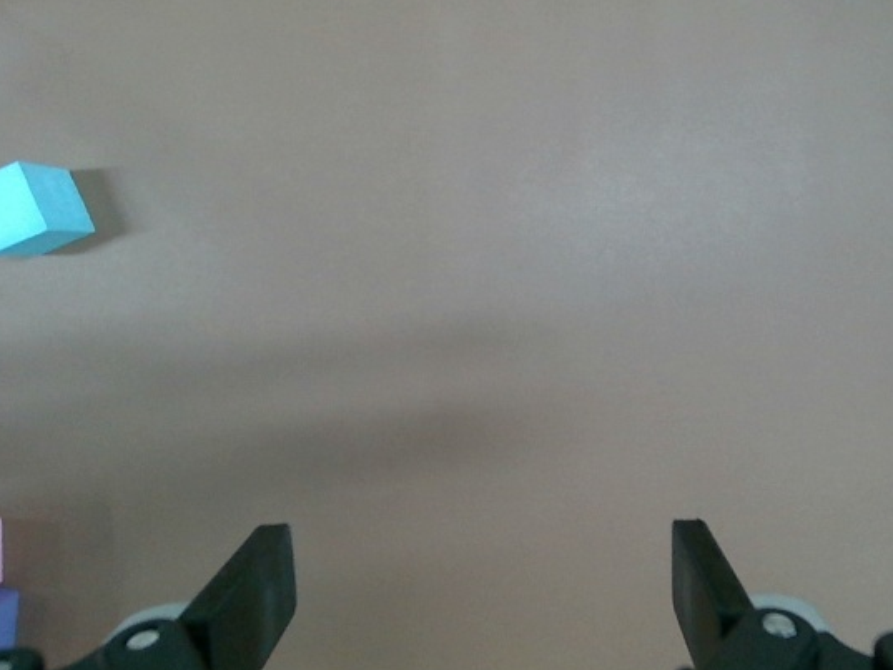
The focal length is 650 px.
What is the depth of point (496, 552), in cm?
59.6
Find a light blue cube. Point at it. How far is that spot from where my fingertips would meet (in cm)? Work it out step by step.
Where the fingertips would meet: pixel (485, 529), depth: about 16.4 cm
Light blue cube: pixel (39, 208), depth: about 51.9 cm
Forward = object depth - fingertip depth = 51.9 - 16.4 = 35.5 cm
Right of the fingertips: about -38.7 cm
Down from the fingertips: about -13.0 cm
Total distance = sqrt(forward^2 + right^2 + down^2) = sqrt(35.5^2 + (-38.7)^2 + (-13.0)^2) = 54.1 cm
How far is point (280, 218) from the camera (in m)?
0.58
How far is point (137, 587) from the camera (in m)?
0.61
